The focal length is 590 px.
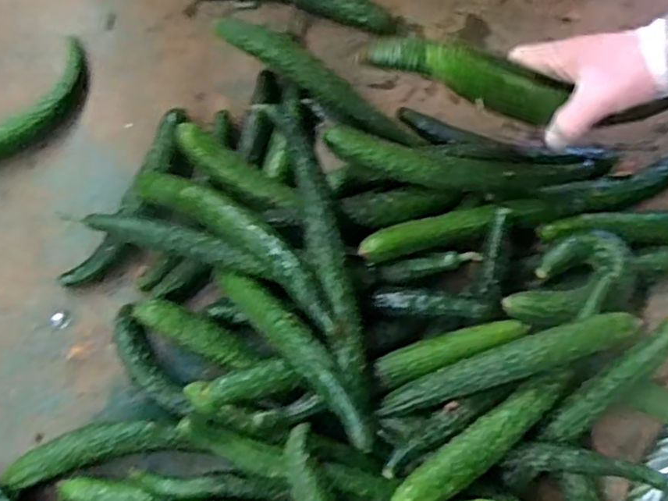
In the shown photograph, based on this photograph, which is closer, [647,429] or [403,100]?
[647,429]

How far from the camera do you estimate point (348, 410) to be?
40.0 cm

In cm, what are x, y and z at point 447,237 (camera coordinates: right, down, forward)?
(9.4, -1.1, 49.3)

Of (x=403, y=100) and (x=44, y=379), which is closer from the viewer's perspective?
(x=44, y=379)

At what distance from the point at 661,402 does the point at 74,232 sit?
0.525 m

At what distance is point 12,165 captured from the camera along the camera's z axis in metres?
0.570

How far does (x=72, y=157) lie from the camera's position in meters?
0.572

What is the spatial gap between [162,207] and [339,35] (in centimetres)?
25.9

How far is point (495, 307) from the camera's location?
0.482 metres

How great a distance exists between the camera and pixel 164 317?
49.4 cm

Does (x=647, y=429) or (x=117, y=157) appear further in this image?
(x=117, y=157)

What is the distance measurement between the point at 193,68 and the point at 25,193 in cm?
20.8

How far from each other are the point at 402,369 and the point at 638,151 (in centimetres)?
33.2

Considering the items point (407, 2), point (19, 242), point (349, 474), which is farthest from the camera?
point (407, 2)

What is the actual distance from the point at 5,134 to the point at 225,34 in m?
0.229

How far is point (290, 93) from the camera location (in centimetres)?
56.9

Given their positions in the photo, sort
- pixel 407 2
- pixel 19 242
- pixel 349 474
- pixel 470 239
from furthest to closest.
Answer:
pixel 407 2 > pixel 19 242 > pixel 470 239 > pixel 349 474

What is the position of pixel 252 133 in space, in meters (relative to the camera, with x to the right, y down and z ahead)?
(-0.078, -0.111, 0.558)

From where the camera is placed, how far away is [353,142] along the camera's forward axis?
488 mm

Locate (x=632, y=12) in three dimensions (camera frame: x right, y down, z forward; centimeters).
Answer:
(31.0, -24.8, 62.3)

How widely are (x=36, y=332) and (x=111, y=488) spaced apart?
0.525ft

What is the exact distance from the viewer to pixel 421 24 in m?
0.619

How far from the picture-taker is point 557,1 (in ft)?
2.056
